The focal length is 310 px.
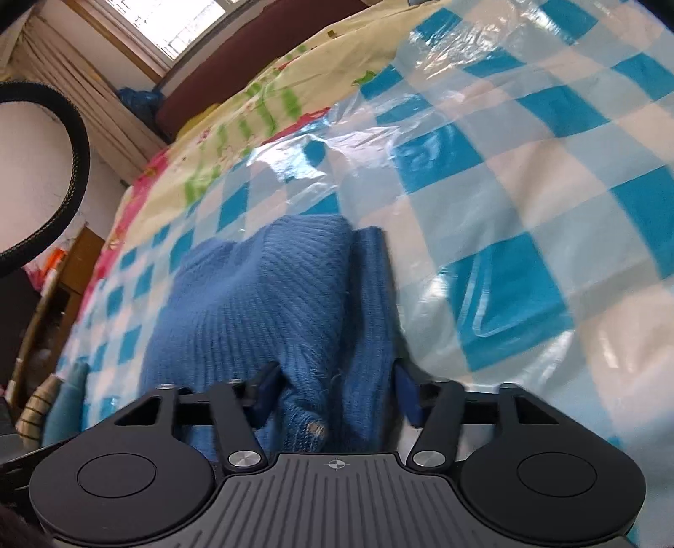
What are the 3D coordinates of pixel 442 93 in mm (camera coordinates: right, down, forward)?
(98, -188, 244)

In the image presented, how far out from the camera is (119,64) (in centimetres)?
139.5

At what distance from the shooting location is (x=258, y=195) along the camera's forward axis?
0.326m

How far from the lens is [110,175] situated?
187.3cm

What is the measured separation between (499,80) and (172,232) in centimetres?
49.7

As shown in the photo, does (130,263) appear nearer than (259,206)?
No

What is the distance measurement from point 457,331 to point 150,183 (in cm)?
125.9

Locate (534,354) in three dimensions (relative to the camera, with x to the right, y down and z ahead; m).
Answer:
(0.082, 0.026, 0.113)

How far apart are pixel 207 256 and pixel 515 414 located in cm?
20.5

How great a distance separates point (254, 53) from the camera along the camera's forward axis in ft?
4.769

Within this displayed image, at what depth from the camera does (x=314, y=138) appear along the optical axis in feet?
1.074

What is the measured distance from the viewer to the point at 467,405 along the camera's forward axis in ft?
0.267

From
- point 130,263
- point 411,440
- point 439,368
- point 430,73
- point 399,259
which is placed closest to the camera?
point 411,440

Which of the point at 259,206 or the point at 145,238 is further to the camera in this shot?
the point at 145,238

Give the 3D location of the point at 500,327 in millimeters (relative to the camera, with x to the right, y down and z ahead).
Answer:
(72, 16, 126)

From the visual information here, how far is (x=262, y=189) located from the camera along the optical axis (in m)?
0.329

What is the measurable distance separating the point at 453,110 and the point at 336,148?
12.1 centimetres

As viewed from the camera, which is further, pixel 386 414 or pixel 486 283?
pixel 486 283

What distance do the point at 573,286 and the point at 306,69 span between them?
1.515 feet

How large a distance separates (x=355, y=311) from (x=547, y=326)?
94 mm

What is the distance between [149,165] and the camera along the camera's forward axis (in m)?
1.114

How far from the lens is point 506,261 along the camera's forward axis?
0.136 m

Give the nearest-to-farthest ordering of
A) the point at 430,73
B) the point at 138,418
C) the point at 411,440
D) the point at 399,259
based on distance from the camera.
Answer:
the point at 138,418
the point at 411,440
the point at 399,259
the point at 430,73
